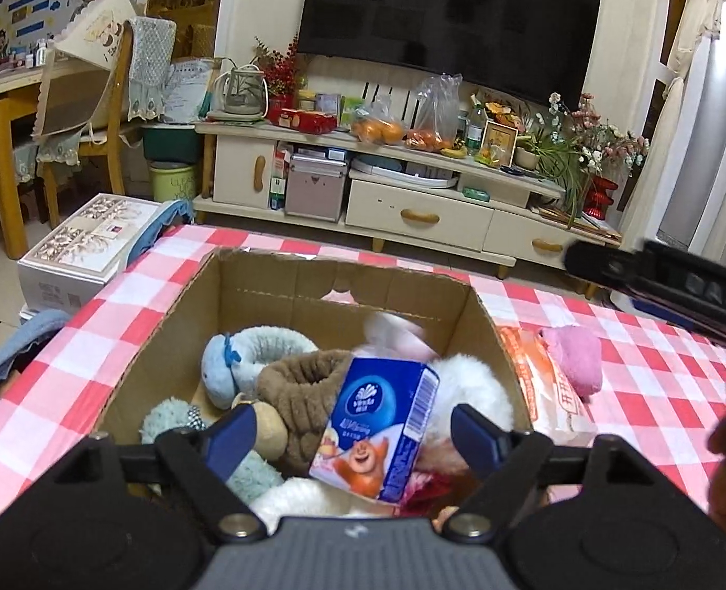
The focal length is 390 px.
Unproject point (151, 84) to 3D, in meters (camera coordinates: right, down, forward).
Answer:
(-0.808, -0.830, 1.191)

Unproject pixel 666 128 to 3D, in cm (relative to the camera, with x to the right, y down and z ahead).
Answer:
(120.6, -68.5, 110.3)

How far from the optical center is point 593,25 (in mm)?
1121

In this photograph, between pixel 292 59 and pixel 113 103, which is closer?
pixel 113 103

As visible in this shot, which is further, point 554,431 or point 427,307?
point 427,307

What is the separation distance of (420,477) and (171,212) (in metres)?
0.518

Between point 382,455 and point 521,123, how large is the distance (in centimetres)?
161.8

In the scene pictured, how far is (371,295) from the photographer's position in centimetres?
31.4

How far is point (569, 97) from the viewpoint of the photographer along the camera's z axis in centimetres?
131.3

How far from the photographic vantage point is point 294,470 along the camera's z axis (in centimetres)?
20.3

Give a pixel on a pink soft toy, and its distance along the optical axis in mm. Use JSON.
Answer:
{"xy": [575, 358], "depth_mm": 352}

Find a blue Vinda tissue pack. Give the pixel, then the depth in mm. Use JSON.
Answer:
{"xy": [378, 428], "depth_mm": 174}

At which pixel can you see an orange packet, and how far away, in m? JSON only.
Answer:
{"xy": [546, 397], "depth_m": 0.250}

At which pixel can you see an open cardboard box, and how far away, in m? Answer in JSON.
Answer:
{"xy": [184, 318], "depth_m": 0.237}

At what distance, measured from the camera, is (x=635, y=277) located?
10.4 centimetres

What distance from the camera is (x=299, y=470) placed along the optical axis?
7.90 inches

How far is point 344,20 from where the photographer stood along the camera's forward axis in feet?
4.088

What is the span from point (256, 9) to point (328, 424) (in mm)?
1704

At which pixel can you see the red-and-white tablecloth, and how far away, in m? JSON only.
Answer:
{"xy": [661, 371], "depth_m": 0.428}

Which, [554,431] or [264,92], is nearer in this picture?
[554,431]

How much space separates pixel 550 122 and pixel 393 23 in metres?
0.741

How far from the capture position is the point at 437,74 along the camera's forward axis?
1.346 metres
